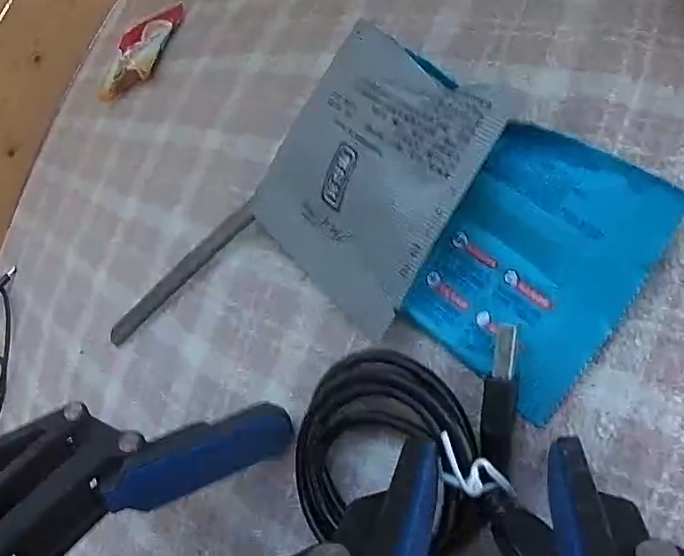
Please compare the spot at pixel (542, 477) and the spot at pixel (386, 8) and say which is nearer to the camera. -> spot at pixel (542, 477)
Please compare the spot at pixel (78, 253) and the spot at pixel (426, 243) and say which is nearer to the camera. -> spot at pixel (426, 243)
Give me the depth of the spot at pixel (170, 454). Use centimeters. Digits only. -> 13.9
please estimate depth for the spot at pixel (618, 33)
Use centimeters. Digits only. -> 13.4
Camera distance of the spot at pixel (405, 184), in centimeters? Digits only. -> 13.3
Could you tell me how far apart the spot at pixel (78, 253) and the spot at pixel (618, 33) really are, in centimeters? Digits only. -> 27.6
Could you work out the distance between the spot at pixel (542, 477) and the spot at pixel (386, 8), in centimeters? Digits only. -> 17.2
